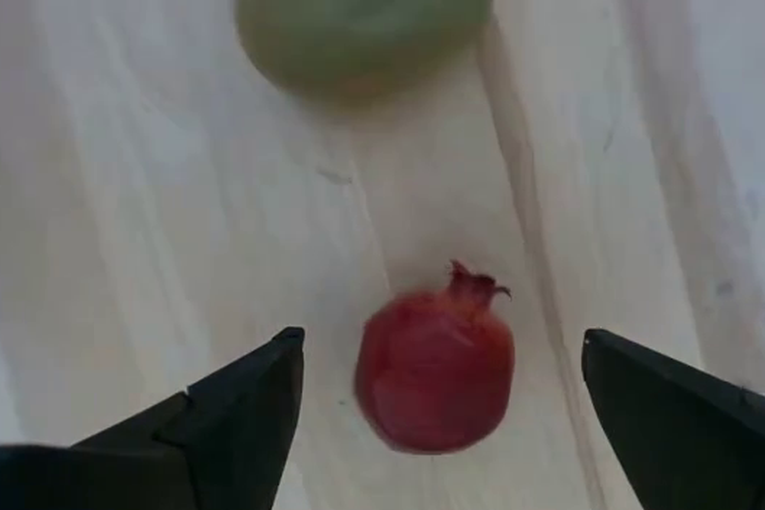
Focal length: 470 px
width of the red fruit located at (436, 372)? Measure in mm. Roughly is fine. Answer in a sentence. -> The red fruit located at (436, 372) is approximately 41 millimeters in width.
